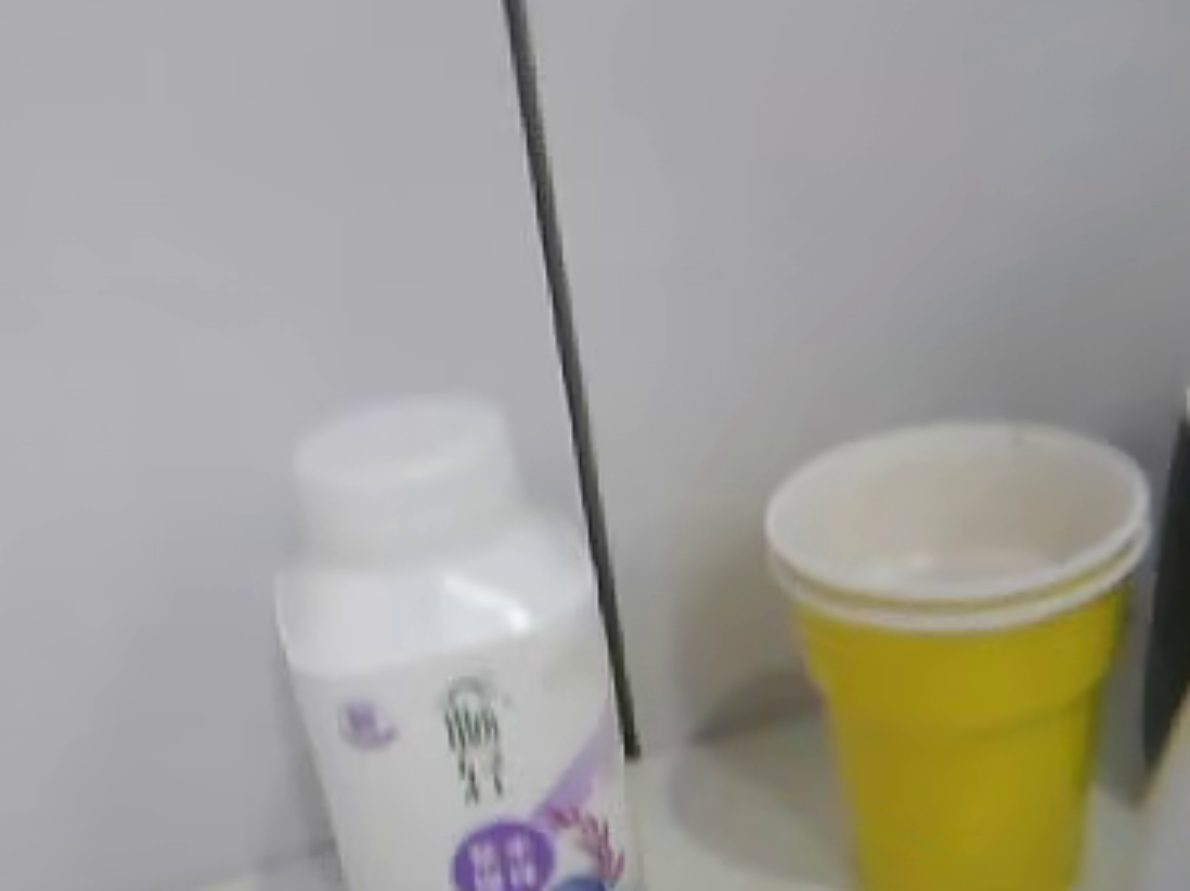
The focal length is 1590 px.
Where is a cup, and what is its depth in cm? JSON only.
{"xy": [1006, 645], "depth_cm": 28.9}
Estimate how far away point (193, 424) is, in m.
0.34
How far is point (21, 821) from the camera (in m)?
0.37
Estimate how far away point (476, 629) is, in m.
0.28
